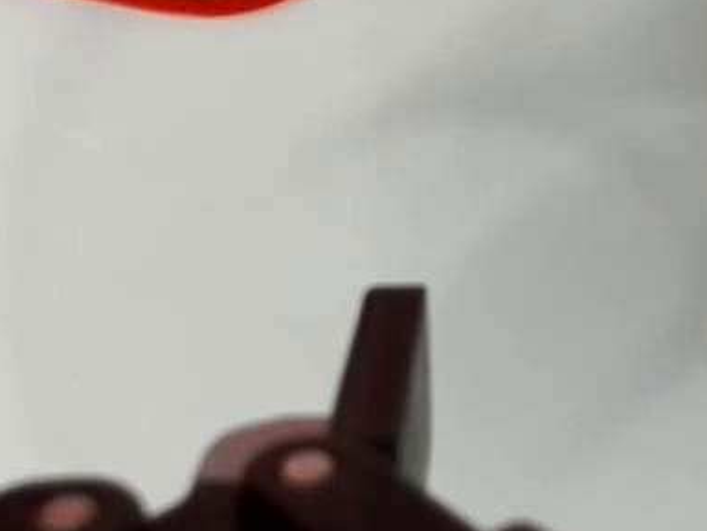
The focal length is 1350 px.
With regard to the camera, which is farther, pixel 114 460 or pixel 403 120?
pixel 114 460

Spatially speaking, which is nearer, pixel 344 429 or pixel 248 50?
pixel 344 429

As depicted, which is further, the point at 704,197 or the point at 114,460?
the point at 114,460

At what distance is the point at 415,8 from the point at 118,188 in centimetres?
10.8

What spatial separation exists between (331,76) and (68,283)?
0.112 meters

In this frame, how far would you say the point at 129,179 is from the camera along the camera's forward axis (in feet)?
1.334

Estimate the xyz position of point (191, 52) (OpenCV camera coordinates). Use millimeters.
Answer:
(-44, -60, 381)

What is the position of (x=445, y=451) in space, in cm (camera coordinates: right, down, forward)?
(3.1, 6.1, 44.6)

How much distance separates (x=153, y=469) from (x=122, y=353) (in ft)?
0.154

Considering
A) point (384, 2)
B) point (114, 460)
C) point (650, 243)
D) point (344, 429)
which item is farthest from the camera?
point (114, 460)

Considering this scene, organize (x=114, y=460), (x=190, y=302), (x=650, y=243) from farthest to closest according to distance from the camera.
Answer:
(x=114, y=460) → (x=190, y=302) → (x=650, y=243)

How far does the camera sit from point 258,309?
42.5cm

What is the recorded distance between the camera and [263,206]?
0.405 meters

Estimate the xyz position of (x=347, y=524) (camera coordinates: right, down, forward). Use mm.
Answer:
(0, 20, 109)

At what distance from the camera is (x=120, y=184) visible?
0.408 metres

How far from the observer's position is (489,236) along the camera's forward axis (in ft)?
1.308

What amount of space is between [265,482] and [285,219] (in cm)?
29.2

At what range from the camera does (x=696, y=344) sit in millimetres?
408

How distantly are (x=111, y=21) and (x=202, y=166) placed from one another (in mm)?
49

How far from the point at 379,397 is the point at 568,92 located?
251mm

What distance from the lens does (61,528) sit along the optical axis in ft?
0.361

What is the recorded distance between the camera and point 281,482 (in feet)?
0.379

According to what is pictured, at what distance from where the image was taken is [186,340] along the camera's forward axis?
436 mm
